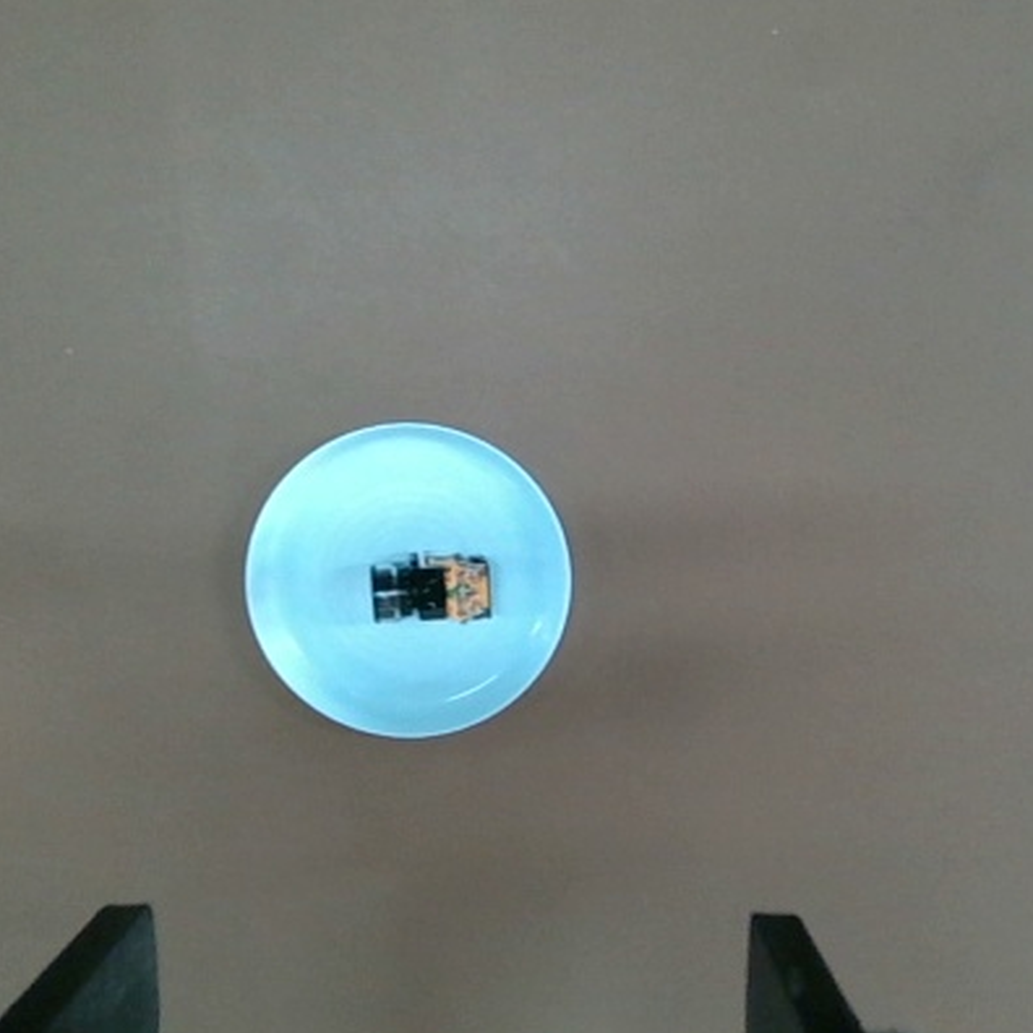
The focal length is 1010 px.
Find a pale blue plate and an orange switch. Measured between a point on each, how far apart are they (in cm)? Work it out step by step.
Pale blue plate: at (316, 653), depth ≈ 59.7 cm
Orange switch: at (436, 588), depth ≈ 57.6 cm
Difference across the image ≈ 8.3 cm
Depth difference = 59.7 − 57.6 = 2.1 cm
Straight-line distance = √(difference across the image² + depth difference²) = √(8.3² + 2.1²) = 8.6 cm
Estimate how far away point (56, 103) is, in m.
0.53
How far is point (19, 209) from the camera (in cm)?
53.8
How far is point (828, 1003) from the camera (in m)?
0.12
